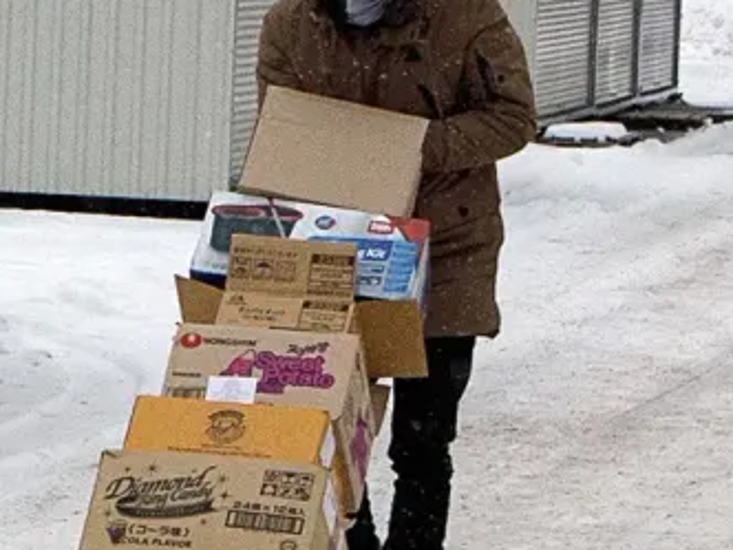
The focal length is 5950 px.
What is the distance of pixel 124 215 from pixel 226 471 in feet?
67.8

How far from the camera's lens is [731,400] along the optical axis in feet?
75.1

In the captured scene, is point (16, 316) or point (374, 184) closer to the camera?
point (374, 184)

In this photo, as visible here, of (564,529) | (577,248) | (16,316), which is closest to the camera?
(564,529)

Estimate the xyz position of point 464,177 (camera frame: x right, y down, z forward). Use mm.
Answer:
(239, -236, 14487)

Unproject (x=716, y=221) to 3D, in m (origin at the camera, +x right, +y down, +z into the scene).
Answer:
(2.03, -0.31, 34.59)

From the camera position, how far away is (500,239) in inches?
579

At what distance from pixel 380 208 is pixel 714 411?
8.63 metres

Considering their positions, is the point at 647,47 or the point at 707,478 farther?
the point at 647,47

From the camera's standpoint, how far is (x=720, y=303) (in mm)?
28053

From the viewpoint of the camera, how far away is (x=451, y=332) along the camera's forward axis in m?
14.4

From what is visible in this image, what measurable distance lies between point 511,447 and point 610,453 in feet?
1.35

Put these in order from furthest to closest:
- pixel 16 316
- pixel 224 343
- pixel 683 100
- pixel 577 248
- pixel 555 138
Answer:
pixel 683 100 > pixel 555 138 > pixel 577 248 > pixel 16 316 > pixel 224 343

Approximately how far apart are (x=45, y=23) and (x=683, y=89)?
70.9 feet

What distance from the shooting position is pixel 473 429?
853 inches

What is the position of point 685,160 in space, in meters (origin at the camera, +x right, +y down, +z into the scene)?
(2.23, -0.80, 41.66)

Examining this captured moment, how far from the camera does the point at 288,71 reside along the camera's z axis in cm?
1450

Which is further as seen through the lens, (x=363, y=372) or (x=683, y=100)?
(x=683, y=100)

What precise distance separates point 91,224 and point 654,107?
701 inches

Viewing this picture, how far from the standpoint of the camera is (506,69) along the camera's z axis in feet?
47.2

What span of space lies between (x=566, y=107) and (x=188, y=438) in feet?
111

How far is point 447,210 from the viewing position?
568 inches

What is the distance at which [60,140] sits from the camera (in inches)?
1332
